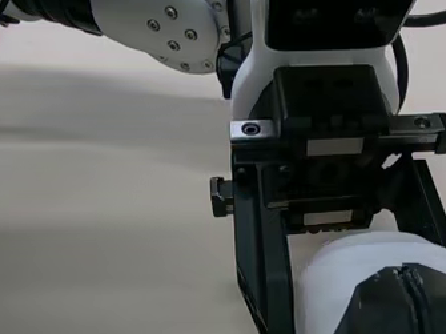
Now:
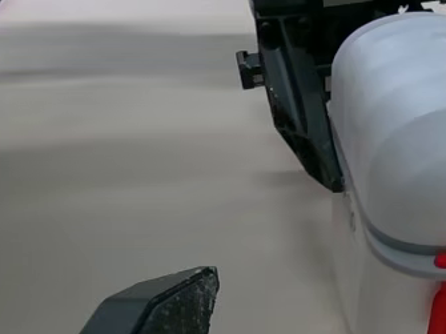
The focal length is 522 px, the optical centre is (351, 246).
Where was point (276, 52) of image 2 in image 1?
[247, 204]
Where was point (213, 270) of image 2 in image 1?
on the gripper
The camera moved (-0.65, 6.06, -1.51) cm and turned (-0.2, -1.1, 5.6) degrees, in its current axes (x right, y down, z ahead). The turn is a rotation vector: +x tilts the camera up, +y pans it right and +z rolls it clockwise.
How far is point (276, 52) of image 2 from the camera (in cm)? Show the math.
In image 1: (247, 204)
Lens distortion: small
With the camera's turn undone = (247, 204) rotated by (0.2, 1.1, -5.6) degrees = (254, 212)
Shift in y = 212 - 52 = 160 px
Pixels from centre = 212 - 246 = -34 px
Depth = (focal length * move down - pixels from centre * move ahead) / shift = (522 * 6.06 - (-34) * (-1.51)) / 160 = (3163.32 - 51.34) / 160 = 3111.98 / 160 = 19.4 cm
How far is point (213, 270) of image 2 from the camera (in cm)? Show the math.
In image 1: it moves with the camera, so can't triangulate
Depth by eye ~ 10.4 cm
